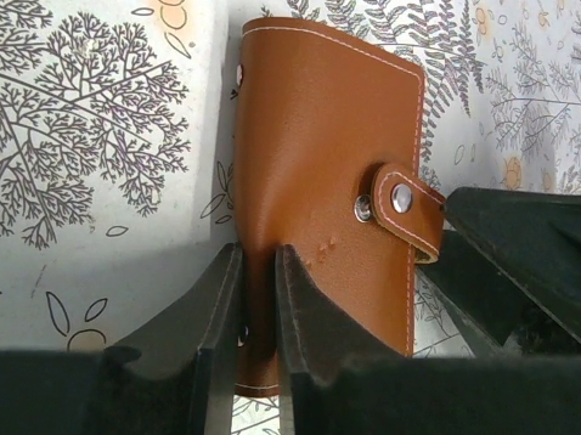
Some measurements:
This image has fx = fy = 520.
What's the lateral misalignment of the brown card holder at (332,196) relative to the jaws in cm? -> right 2.3
find the forward offset of the brown card holder from the fingertips along the gripper's pointing direction
(in cm) Just the number. -> 1.9
